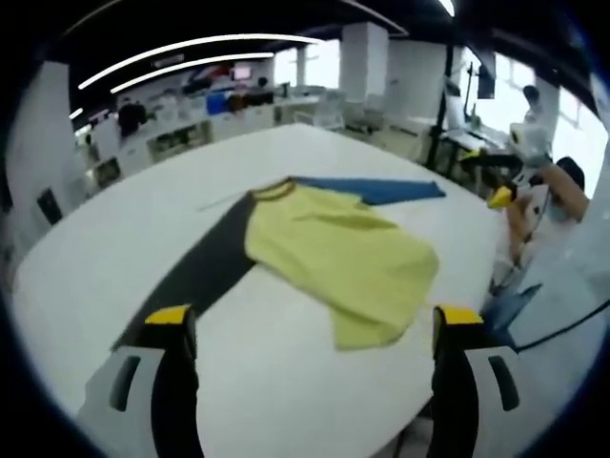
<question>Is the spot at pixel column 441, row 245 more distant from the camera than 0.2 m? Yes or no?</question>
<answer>yes</answer>
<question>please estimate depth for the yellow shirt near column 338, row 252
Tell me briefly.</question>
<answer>It's 0.342 m away.</answer>
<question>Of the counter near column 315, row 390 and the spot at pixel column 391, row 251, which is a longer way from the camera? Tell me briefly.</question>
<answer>The spot at pixel column 391, row 251 lies farther out.</answer>
